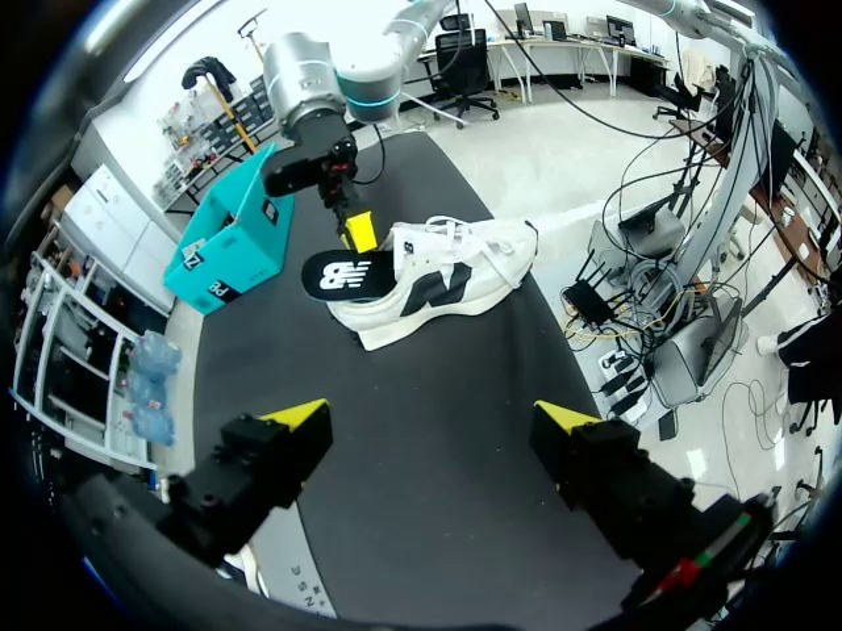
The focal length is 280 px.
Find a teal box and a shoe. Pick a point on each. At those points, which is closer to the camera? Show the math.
Teal box: at (241, 224), depth ≈ 39.9 cm
Shoe: at (457, 268), depth ≈ 32.7 cm
Depths: 32.7 < 39.9
Closer to the camera: shoe
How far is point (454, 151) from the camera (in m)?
1.928
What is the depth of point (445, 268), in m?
0.323
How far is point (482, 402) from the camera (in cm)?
30.6
